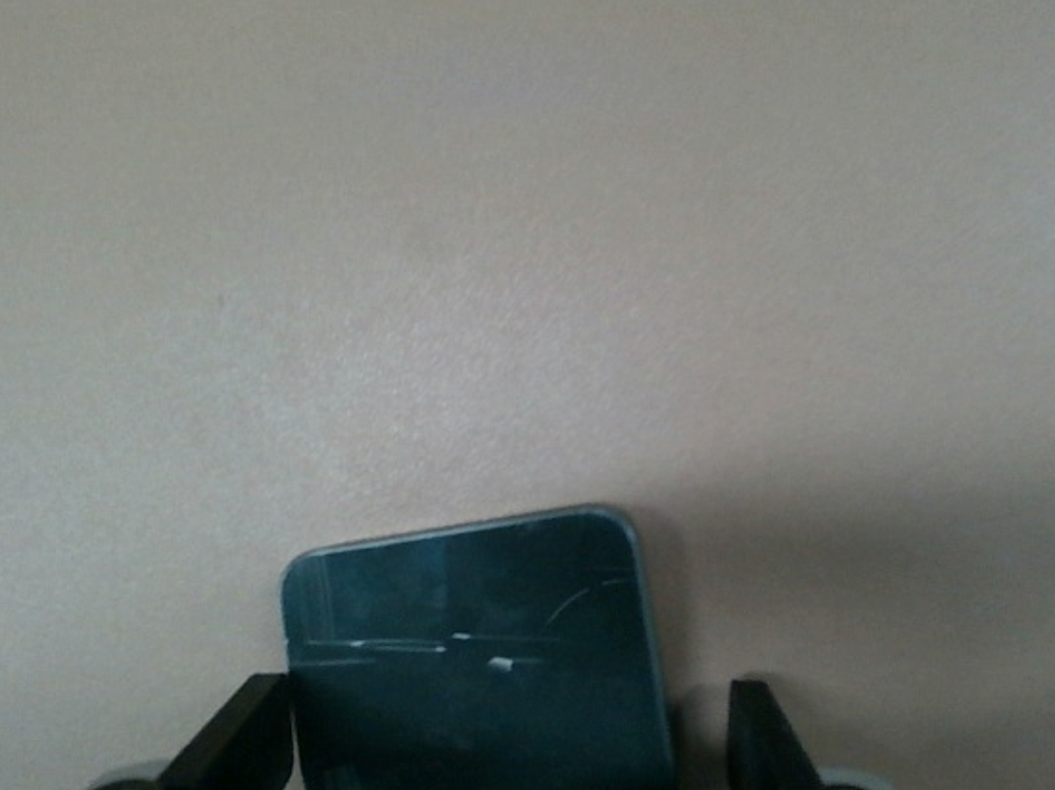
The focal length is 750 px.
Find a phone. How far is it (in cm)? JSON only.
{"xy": [474, 673], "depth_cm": 14.1}
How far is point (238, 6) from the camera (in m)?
0.172
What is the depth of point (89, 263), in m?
0.172
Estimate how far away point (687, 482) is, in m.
0.153
